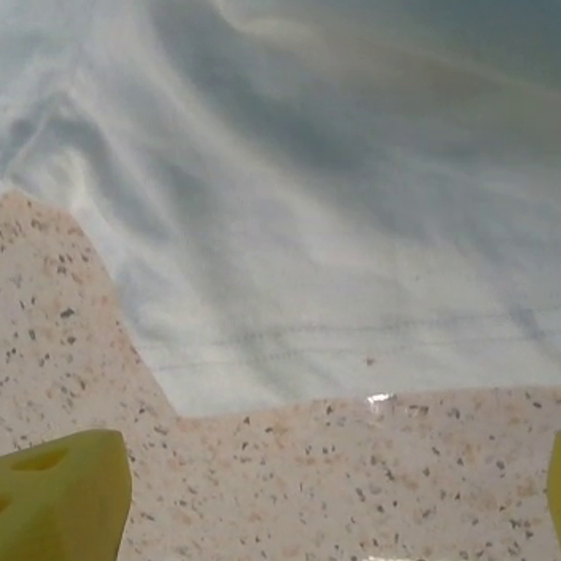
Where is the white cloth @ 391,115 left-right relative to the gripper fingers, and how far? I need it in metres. right by 0.013
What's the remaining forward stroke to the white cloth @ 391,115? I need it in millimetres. 70
